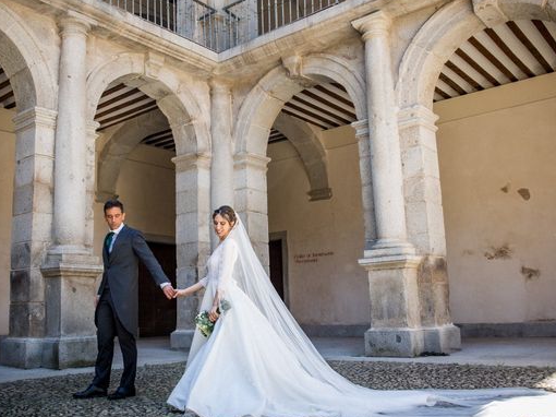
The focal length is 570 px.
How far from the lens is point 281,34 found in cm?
837

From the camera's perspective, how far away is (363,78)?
8.01 m

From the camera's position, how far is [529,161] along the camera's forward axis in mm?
10012

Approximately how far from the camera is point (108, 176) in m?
11.7

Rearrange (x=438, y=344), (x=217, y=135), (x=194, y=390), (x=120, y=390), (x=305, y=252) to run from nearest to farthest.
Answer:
(x=194, y=390), (x=120, y=390), (x=438, y=344), (x=217, y=135), (x=305, y=252)

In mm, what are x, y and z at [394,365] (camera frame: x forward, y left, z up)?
(6049, -1210, -1635)

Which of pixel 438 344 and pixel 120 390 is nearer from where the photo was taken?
pixel 120 390

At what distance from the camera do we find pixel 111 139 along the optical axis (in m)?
11.6

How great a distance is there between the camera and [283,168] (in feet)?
42.6

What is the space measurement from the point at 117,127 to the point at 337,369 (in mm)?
7684

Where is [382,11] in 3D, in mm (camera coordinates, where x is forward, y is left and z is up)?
(7641, -1365, 2588)

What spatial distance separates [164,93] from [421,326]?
5.09 metres

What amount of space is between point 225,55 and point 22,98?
3180mm

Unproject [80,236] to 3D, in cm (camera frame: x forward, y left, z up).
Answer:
(694, 243, -34)

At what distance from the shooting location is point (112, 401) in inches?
159

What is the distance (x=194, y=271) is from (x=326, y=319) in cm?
416

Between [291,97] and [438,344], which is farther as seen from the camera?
[291,97]

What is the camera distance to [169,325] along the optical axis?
13.0m

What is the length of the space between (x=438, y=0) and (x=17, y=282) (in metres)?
6.27

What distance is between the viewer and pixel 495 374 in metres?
5.06

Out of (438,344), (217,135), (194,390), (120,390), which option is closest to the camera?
(194,390)

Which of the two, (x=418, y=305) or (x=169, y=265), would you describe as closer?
(x=418, y=305)

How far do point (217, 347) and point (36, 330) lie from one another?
3.74 metres
